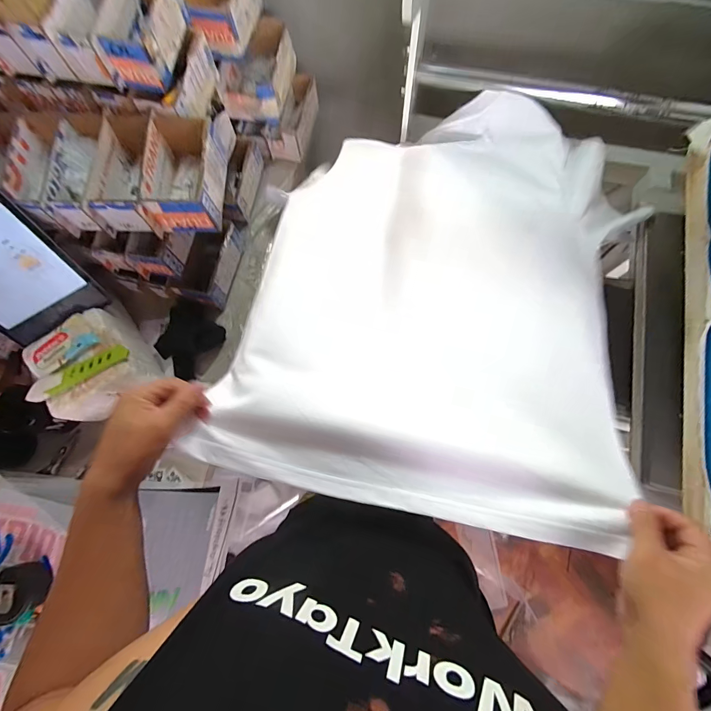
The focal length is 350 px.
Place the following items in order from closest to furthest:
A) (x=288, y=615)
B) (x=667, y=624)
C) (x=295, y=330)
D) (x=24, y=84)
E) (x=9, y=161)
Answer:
(x=288, y=615), (x=667, y=624), (x=295, y=330), (x=9, y=161), (x=24, y=84)

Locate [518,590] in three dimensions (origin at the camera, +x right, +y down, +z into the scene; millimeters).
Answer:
(567, 813, 1202)

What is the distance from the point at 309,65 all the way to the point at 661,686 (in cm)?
112.1

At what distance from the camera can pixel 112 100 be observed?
0.57 m

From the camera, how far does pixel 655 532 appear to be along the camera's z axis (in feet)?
1.06

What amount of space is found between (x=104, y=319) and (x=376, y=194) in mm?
501

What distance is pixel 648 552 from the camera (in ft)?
1.03

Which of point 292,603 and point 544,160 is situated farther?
point 544,160

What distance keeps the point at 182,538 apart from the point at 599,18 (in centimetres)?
116.7

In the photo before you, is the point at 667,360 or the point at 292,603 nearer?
the point at 292,603

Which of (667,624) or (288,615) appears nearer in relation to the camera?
(288,615)

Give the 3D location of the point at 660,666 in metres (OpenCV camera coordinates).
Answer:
(0.253, 0.257, 0.286)

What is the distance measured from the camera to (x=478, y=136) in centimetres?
63.8

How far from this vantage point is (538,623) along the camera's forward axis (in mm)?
1184

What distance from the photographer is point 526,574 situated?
4.048ft

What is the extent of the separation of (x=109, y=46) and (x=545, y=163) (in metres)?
0.67

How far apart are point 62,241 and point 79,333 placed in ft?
0.54

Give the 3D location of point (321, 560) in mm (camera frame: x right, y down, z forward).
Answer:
(-30, 181, 309)

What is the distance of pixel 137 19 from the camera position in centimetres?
54.7

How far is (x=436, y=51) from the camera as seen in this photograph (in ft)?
2.35

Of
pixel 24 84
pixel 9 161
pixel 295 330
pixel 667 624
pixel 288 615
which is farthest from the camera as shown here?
pixel 24 84

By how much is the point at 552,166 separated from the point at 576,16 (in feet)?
1.04

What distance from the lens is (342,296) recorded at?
1.692ft
